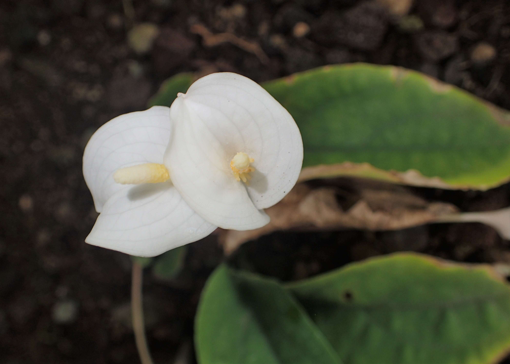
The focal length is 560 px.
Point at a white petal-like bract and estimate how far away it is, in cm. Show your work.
Location: (222, 138)
Edge pixels: (217, 74), (248, 228)
Size in pixels = √((248 − 217)² + (228 − 74)²) = 157 px
Physical size ≈ 5.1 cm
Depth = focal length × physical size / size in pixels = 560 × 5.1 / 157 = 18.2 cm
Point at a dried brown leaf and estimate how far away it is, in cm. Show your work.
Location: (334, 216)
Edge pixels: (220, 233), (454, 206)
Size in pixels = √((454 − 220)² + (233 − 206)²) = 236 px
Physical size ≈ 10.7 cm
Depth = focal length × physical size / size in pixels = 560 × 10.7 / 236 = 25.4 cm
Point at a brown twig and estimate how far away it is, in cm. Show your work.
Location: (229, 39)
Edge pixels: (191, 28), (268, 57)
Size in pixels = √((268 − 191)² + (57 − 28)²) = 82 px
Physical size ≈ 4.3 cm
Depth = focal length × physical size / size in pixels = 560 × 4.3 / 82 = 29.4 cm
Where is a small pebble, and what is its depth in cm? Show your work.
Location: (143, 37)
Edge pixels: (132, 49), (154, 24)
Size in pixels = √((154 − 132)² + (49 − 24)²) = 33 px
Physical size ≈ 1.8 cm
Depth = focal length × physical size / size in pixels = 560 × 1.8 / 33 = 30.5 cm
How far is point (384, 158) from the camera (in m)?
0.24
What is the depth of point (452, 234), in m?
0.28
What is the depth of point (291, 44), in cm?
28.8
